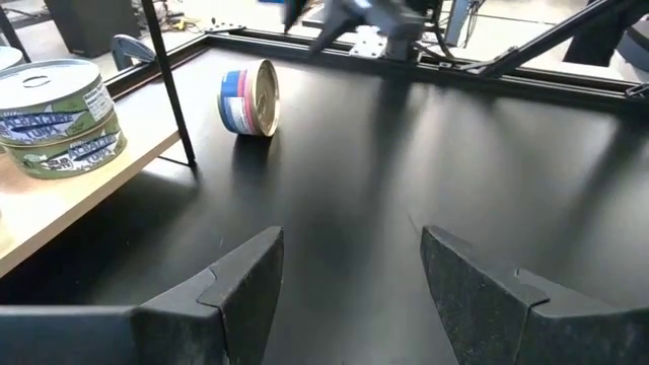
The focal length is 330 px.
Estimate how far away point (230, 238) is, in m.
0.274
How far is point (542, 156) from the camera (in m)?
0.372
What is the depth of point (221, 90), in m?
0.350
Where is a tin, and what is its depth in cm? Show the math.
Position in the image: (251, 98)
Edges: (248, 62), (248, 135)
Size in the image = 135 - 62 = 73 px
True size ≈ 7.8 cm
Depth = focal length * true size / size in the image = 330 * 7.8 / 73 = 35.3 cm
